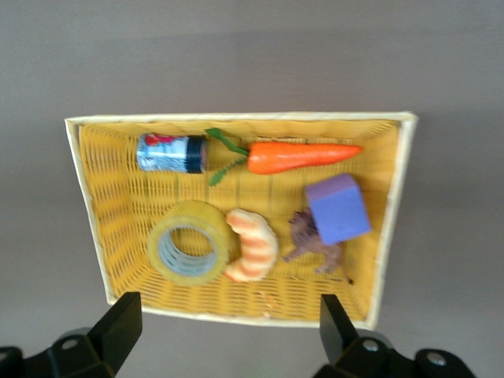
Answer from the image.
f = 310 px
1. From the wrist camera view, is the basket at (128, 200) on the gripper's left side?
Yes
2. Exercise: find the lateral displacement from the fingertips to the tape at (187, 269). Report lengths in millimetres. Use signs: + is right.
-82
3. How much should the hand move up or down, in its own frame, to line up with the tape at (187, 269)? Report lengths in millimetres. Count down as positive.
87
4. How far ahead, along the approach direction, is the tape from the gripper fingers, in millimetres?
269
